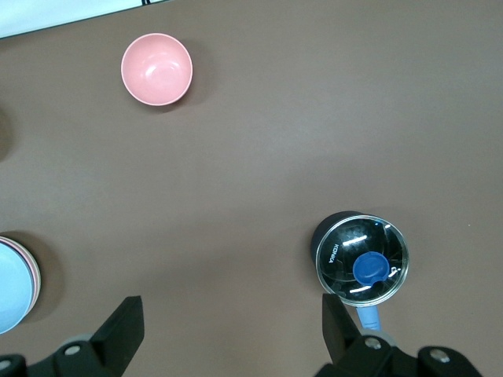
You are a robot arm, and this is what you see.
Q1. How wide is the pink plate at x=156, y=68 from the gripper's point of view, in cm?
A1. Looks like 13.4 centimeters.

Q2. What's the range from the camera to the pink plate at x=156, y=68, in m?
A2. Maybe 0.608 meters.

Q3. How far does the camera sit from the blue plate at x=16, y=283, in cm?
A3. Estimated at 63.5 centimeters.

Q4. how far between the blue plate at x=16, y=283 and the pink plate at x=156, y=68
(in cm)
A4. That's roughly 53.5 centimeters.

